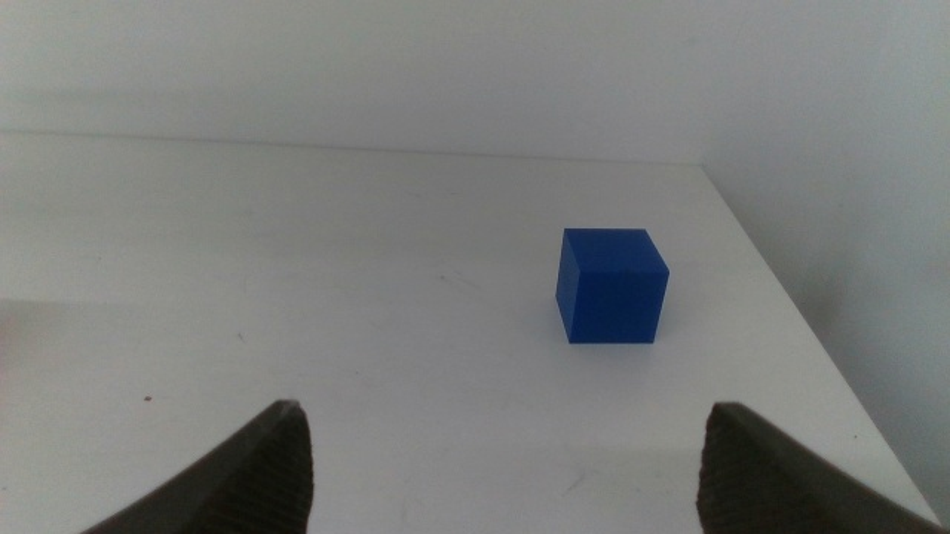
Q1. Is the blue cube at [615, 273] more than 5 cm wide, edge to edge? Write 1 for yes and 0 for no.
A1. 1

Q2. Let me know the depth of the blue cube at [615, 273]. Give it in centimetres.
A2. 37.6

